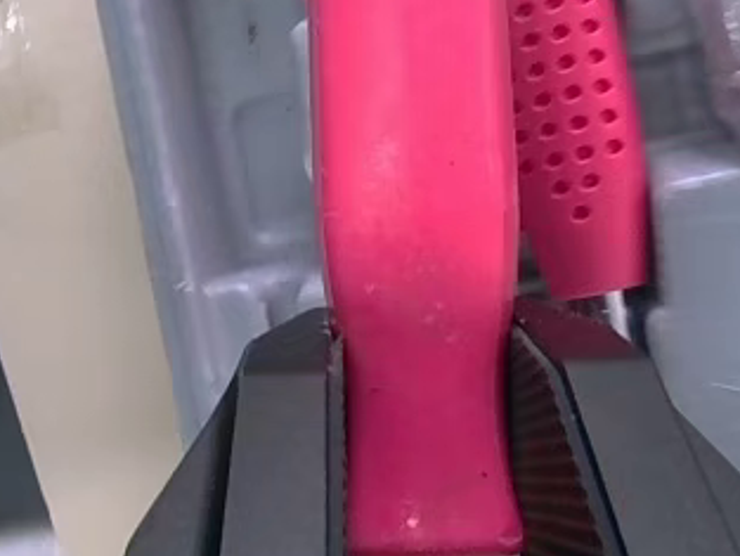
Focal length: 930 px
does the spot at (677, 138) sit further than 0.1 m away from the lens yes
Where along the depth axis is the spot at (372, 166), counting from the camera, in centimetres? 9.2 cm
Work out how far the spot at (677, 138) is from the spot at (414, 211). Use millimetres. 77 mm
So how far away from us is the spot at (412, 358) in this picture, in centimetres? 9.0 cm
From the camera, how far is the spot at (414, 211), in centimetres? 9.1 cm
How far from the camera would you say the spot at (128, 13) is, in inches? 6.3 in
